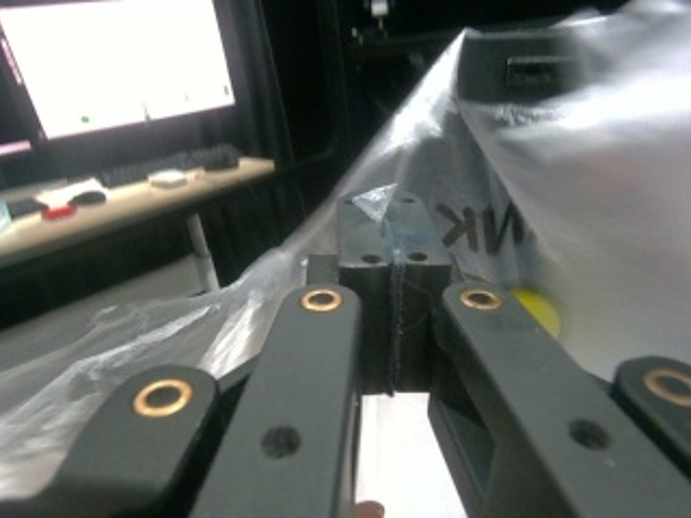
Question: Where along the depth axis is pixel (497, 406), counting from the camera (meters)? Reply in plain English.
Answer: Looks like 0.06 m.

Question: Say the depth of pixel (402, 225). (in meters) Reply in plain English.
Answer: About 0.11 m from the camera.

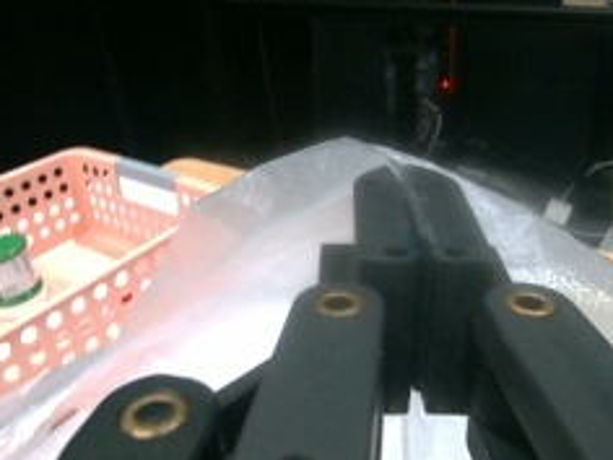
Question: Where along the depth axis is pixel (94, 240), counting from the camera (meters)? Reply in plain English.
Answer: Looks like 0.54 m.

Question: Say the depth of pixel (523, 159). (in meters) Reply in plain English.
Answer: About 1.88 m from the camera.

